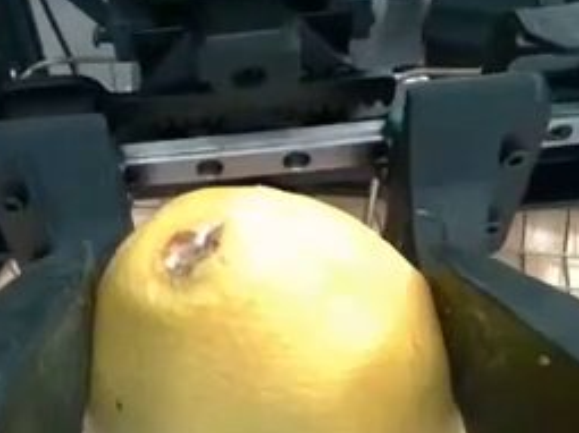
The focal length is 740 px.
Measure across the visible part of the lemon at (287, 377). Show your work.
True size: about 4.4 cm
Opposite edges: (91, 377), (448, 377)
Size in the image = 448 - 91 = 357 px
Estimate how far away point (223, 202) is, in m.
0.096
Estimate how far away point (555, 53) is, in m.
0.154
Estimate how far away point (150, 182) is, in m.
0.173
